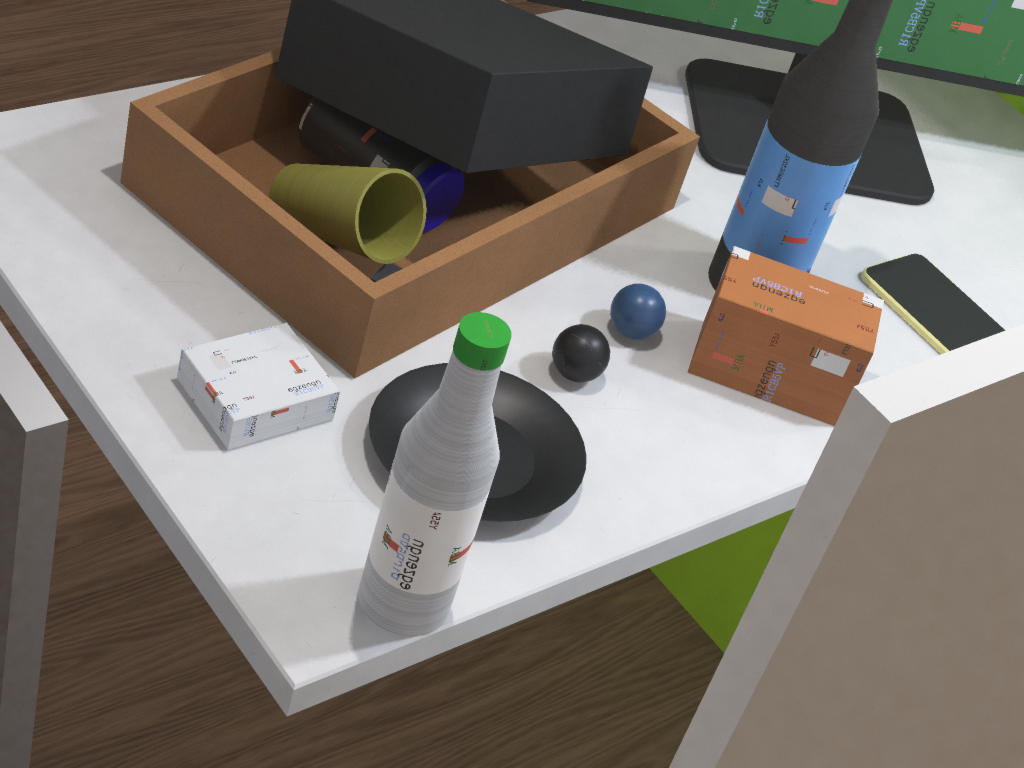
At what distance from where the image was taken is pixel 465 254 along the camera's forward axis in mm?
1359

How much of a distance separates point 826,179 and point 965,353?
734mm

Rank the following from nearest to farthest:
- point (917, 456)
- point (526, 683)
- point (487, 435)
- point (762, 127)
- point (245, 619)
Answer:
point (917, 456) < point (487, 435) < point (245, 619) < point (762, 127) < point (526, 683)

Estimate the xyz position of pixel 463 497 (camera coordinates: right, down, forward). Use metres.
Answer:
(-0.028, 0.066, 1.104)

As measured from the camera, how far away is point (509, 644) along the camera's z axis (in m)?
2.370

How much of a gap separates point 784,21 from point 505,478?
1.859ft

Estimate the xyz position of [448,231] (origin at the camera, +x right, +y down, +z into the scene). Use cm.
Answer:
(-5.0, -12.0, 149.3)

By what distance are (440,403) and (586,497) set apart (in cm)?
25.8

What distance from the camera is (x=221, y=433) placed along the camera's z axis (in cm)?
126.5

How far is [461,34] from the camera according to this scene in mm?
1422

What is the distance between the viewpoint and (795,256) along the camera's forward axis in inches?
58.14

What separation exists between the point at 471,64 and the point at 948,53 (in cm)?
53.2

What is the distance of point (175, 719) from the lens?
2.168 metres

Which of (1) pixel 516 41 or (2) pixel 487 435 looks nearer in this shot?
(2) pixel 487 435

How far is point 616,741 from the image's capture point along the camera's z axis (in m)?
2.297

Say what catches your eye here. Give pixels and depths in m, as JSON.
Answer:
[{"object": "bottle", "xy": [437, 488], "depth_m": 1.096}, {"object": "ball", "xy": [638, 311], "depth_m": 1.423}]

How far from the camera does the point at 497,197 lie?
1.542 m

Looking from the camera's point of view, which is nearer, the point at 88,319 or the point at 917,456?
the point at 917,456
